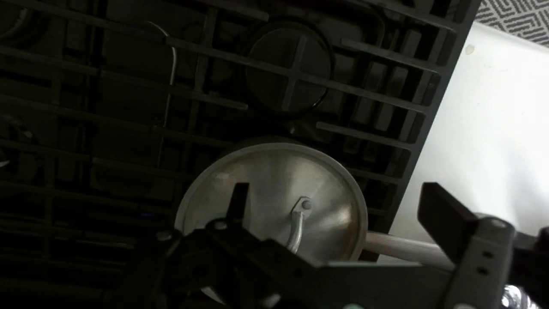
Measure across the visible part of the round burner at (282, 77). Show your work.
Real size ≈ 13.0 cm
Edges: (272, 114), (300, 19)
Size in the image = √((300 − 272)² + (114 − 19)²) = 99 px
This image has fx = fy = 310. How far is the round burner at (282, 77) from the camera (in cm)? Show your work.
Depth = focal length × real size / size in the image = 310 × 13.0 / 99 = 40.7 cm
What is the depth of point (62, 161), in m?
0.381
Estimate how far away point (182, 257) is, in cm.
10.8
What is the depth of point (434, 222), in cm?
14.6
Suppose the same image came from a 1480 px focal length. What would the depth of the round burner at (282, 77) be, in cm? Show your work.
Depth = focal length × real size / size in the image = 1480 × 13.0 / 99 = 194.3 cm
